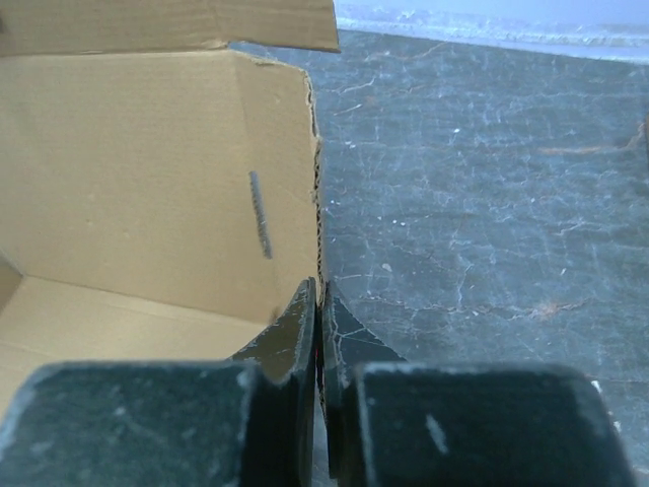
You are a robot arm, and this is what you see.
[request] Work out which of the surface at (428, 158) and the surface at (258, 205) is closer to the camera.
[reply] the surface at (258, 205)
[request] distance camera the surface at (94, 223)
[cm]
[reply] around 27.2cm
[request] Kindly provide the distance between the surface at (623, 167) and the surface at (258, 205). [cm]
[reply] around 33.7cm
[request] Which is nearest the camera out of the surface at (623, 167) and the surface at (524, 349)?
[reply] the surface at (524, 349)
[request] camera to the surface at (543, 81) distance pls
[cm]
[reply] around 42.9cm
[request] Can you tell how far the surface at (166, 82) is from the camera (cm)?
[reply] around 18.7cm
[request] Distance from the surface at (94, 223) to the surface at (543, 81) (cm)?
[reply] around 45.8cm
